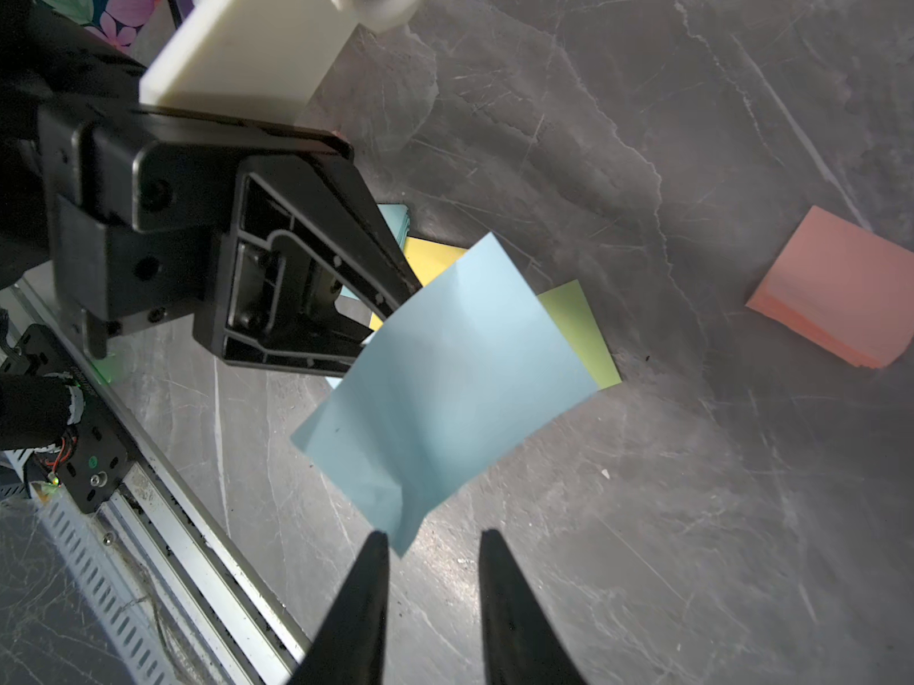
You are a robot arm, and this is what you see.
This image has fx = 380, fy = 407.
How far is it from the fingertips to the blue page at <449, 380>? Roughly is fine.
4 centimetres

